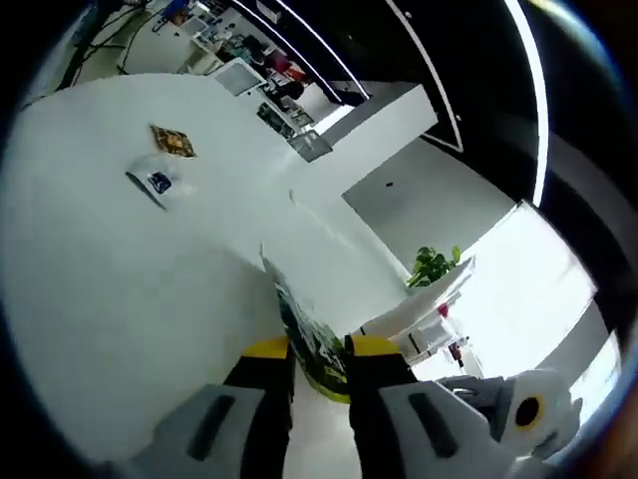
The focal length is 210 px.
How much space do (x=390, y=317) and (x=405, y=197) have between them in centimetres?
320.8

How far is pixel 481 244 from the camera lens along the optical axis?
213.9 cm

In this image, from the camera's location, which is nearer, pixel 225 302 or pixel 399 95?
pixel 225 302

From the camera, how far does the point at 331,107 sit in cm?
522.0

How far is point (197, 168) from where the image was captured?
220 mm

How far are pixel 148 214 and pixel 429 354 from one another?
1.108 ft

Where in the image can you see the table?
(120, 289)

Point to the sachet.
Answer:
(312,337)

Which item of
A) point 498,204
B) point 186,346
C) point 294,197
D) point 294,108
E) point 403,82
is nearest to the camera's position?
point 186,346

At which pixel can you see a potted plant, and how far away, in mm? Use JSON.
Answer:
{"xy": [431, 265], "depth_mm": 967}

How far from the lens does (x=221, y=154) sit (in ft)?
0.97

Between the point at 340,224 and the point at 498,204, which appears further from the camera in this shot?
the point at 498,204

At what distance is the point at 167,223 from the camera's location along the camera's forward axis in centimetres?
14.1

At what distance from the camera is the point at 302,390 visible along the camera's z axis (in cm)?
14.3

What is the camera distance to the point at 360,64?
3.29 meters

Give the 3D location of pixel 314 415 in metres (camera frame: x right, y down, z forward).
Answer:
(-0.007, 0.146, 0.129)

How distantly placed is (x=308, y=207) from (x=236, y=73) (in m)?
1.38

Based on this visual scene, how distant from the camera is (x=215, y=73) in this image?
0.96 m

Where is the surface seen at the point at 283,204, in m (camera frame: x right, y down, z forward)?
(-0.073, -0.066, 0.384)

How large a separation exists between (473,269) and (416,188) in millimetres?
3259
